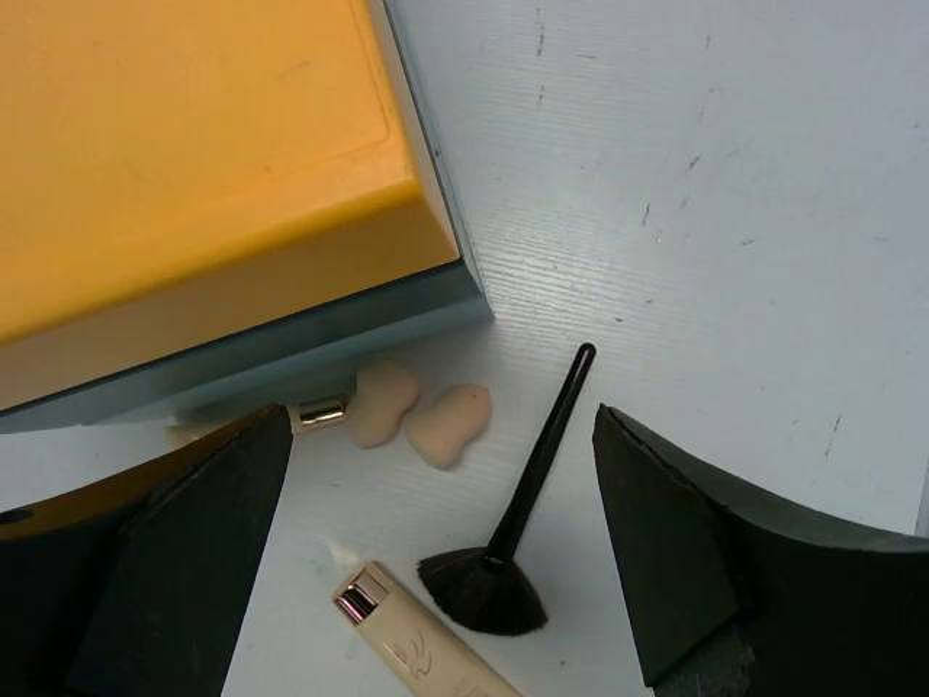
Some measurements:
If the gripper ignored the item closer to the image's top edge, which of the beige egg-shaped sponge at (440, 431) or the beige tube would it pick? the beige tube
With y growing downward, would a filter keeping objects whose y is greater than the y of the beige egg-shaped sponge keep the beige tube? yes
